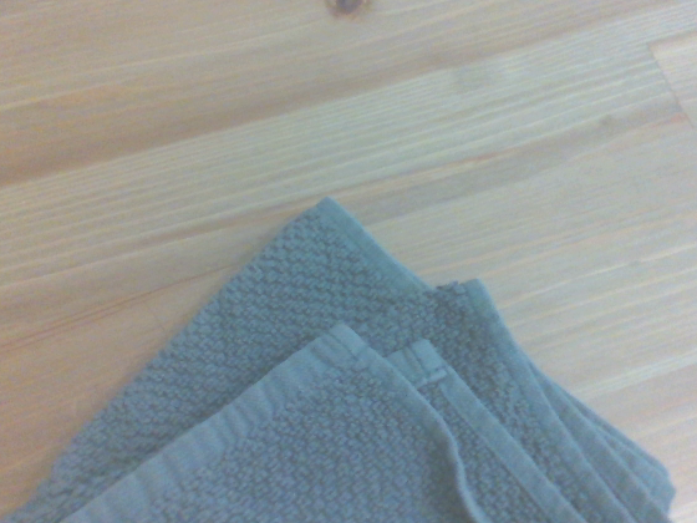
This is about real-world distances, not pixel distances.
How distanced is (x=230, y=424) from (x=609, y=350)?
148mm

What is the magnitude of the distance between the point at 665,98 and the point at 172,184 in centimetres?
21.8

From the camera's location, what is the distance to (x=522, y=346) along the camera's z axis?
0.295 metres

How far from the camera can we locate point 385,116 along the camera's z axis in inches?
12.74

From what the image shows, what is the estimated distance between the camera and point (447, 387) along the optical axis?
11.06 inches

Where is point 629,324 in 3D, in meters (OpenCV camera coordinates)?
(0.111, 0.025, 0.302)

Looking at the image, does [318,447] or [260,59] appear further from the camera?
[260,59]

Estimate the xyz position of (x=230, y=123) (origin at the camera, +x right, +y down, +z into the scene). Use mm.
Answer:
(-49, -58, 316)

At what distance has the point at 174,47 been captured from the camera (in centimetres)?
32.6

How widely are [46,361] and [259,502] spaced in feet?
0.308

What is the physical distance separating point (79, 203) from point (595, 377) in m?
0.213

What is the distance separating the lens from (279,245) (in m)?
0.296

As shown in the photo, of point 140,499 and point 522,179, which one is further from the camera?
point 522,179

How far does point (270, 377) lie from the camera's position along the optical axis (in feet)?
0.907

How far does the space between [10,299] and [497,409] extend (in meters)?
0.187

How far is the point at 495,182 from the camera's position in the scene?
31.8cm

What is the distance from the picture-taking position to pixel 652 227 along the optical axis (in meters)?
0.317

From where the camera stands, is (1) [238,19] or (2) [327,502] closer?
(2) [327,502]

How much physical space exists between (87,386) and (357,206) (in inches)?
4.92

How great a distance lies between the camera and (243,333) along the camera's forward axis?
0.929 ft

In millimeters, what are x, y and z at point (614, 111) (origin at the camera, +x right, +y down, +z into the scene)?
(116, -66, 334)
